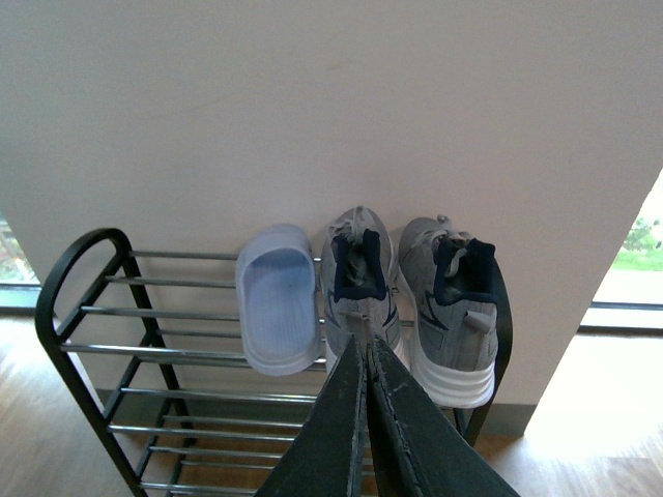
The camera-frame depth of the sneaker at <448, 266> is 39.0 cm.
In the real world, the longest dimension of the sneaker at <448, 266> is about 18.7 cm.
